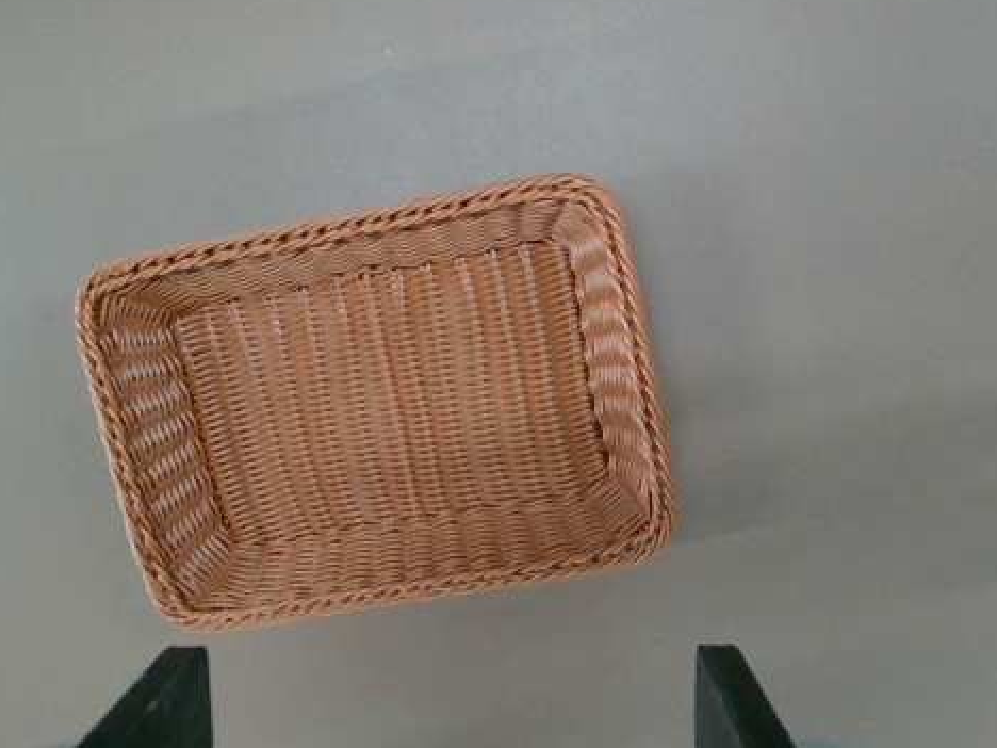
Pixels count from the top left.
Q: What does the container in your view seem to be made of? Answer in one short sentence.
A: It seems to be made of woven wicker or a wicker-like material.
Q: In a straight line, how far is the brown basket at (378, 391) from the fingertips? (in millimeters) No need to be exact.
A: Approximately 413 millimetres.
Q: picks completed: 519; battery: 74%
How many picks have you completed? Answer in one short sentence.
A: I have completed 519 picks.
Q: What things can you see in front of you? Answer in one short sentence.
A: I see an empty brown basket on a plain grey surface, with my two dark gripper fingers at the bottom edge.
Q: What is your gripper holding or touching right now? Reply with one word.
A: Nothing
